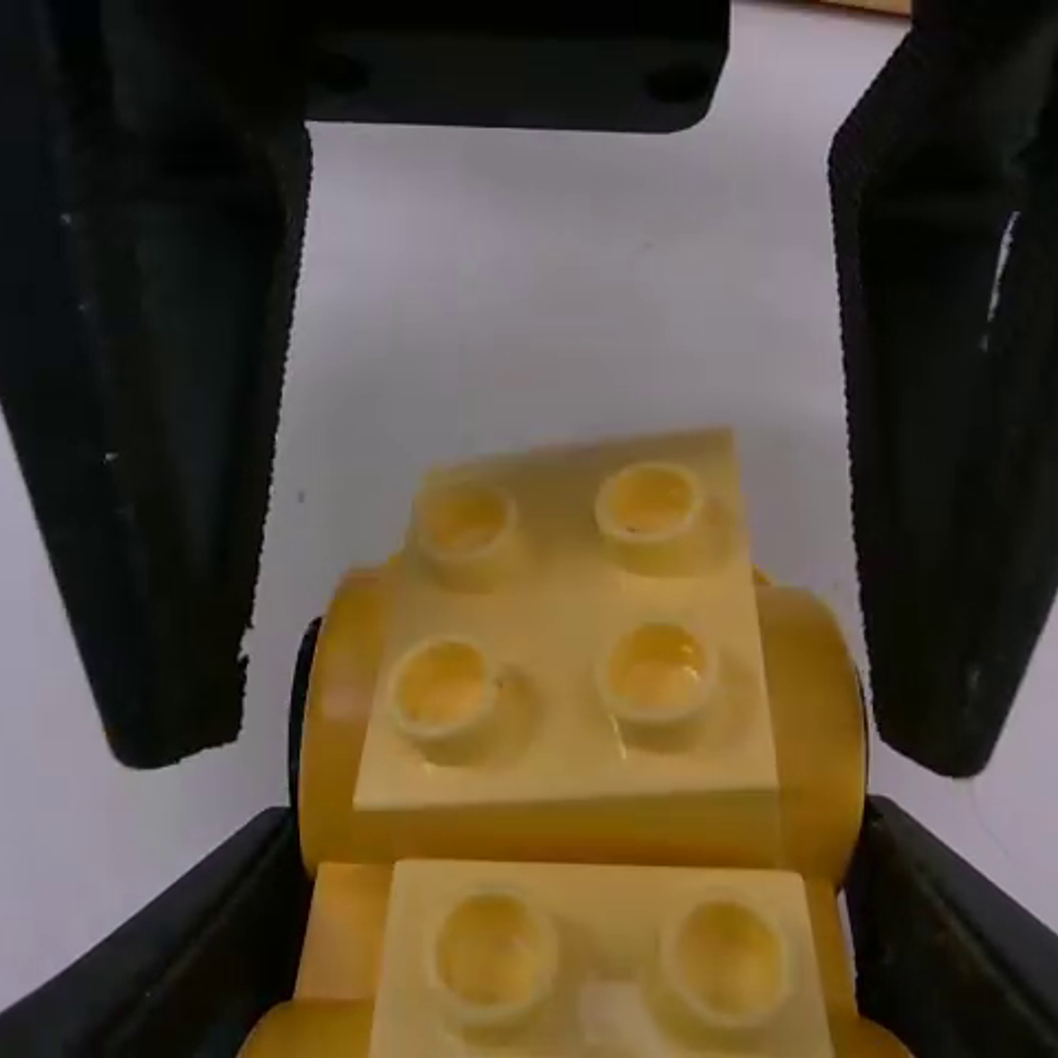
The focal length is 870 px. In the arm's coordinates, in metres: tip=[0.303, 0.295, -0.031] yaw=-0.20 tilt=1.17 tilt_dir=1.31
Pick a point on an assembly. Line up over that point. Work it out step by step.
Assembly: at (576, 660)
Spot straight below the gripper: (573, 856)
Gap right in the image ≈ -0.003 m
Gap up in the image ≈ 0.004 m
Image right, in the arm's axes = (cos(yaw), sin(yaw)) = (cos(-0.20), sin(-0.20)) = (0.980, -0.199)
Image up, in the arm's axes = (-sin(yaw), cos(yaw)) = (0.199, 0.980)
Move = gap right × image right + gap up × image up = -0.003 × (0.980, -0.199) + 0.004 × (0.199, 0.980) = (-0.002, 0.005) m
New position = tip + move = (0.303, 0.295) + (-0.002, 0.005) = (0.301, 0.300) m
Length of the move = √((-0.002)² + 0.005²) = 0.005 m
Lined up already (within 0.02 m)? 0.005 < 0.02, so yes
